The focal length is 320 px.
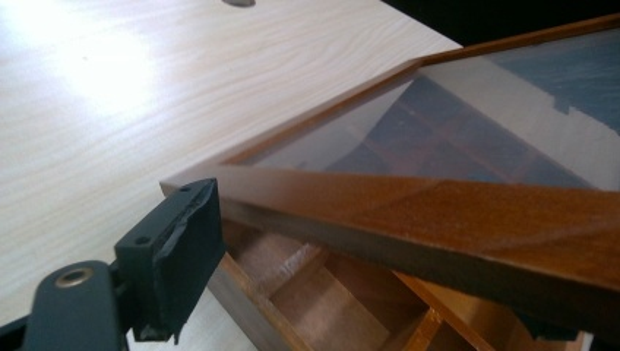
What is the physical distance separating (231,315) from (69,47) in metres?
0.29

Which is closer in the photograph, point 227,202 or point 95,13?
point 227,202

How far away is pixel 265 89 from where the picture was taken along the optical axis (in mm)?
322

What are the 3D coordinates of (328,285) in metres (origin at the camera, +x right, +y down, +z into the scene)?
(0.012, 0.070, 0.202)

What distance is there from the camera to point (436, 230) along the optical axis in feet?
0.21

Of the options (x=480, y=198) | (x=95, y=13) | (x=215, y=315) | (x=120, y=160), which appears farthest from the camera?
(x=95, y=13)

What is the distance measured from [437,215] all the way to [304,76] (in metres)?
0.31

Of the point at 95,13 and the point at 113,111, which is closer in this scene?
the point at 113,111

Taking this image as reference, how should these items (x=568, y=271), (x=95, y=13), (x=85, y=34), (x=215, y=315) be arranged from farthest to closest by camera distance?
(x=95, y=13), (x=85, y=34), (x=215, y=315), (x=568, y=271)

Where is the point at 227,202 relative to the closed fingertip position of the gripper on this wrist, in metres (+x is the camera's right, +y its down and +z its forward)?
(-0.041, 0.003, 0.007)

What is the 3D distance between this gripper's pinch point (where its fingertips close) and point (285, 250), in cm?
10.4

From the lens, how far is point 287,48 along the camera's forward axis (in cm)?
38.3

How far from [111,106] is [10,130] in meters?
0.07

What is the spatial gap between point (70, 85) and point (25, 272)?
0.544 feet

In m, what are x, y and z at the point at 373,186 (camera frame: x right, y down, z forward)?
(0.017, 0.003, 0.088)

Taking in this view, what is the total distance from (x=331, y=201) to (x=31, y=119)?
26.4 centimetres

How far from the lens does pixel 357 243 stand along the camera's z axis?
2.96 inches

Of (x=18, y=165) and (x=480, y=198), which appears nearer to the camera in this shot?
(x=480, y=198)

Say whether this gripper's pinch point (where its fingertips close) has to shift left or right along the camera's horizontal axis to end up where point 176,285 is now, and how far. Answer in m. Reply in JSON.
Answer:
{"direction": "left", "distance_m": 0.039}

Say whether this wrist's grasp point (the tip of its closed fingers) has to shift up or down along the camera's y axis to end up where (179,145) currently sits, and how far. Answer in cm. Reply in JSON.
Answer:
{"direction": "up", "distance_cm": 3.1}

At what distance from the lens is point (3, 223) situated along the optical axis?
0.607 feet

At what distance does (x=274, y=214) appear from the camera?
9.7 cm

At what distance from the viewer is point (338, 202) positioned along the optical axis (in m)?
0.09

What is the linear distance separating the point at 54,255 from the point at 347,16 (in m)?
0.47

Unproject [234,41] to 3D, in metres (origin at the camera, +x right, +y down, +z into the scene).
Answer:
(-0.088, -0.156, 0.367)

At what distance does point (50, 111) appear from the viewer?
0.24 metres

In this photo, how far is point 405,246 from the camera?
6.5 cm
